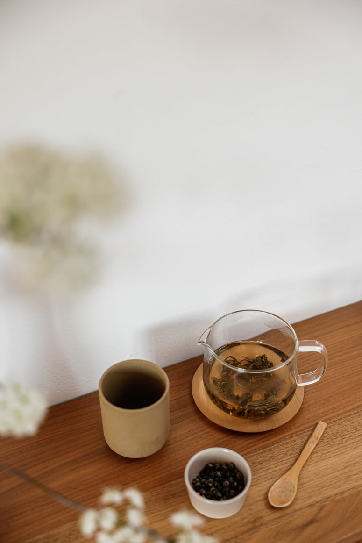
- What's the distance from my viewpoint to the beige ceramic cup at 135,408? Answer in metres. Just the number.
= 0.813
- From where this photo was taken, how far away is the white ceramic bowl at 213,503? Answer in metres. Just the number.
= 0.721
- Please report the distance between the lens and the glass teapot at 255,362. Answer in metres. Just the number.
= 0.861
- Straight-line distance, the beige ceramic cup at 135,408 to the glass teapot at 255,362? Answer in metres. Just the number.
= 0.150
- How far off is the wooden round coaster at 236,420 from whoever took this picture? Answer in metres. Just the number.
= 0.832
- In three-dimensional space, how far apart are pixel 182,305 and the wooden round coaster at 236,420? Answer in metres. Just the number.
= 0.147
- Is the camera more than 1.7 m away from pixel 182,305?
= No.
